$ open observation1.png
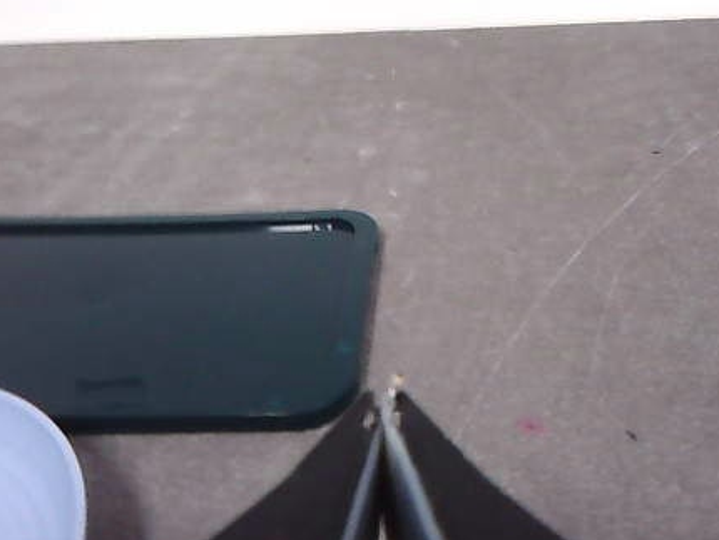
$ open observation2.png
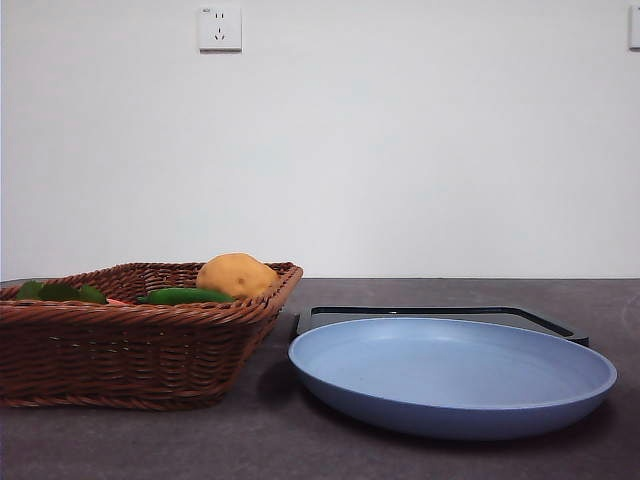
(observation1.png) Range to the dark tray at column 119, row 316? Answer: The depth of the dark tray at column 119, row 316 is 0.361 meters.
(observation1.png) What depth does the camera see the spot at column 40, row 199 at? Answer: From the lens, the spot at column 40, row 199 is about 0.479 meters away.
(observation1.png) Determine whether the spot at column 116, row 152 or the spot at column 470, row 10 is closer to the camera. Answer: Looking at the spot at column 116, row 152 and the spot at column 470, row 10, what sits nearer the lens is the spot at column 116, row 152.
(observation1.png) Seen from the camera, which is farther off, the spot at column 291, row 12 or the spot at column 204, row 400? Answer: Of the spot at column 291, row 12 and the spot at column 204, row 400, the one sitting further away is the spot at column 291, row 12.
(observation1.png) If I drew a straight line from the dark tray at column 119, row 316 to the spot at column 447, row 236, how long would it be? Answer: The distance separating the dark tray at column 119, row 316 and the spot at column 447, row 236 is roughly 0.174 meters.
